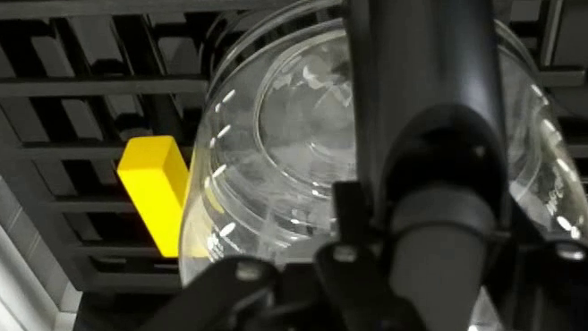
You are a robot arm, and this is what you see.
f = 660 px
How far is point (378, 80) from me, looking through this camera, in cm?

15.3 cm from the camera.

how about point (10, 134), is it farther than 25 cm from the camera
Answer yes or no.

Yes

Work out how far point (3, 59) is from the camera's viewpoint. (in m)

Approximately 0.356 m.

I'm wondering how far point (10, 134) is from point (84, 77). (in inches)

Around 2.7 in.

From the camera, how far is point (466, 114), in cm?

I'd estimate 14.2 cm.

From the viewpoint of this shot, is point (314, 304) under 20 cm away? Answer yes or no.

Yes

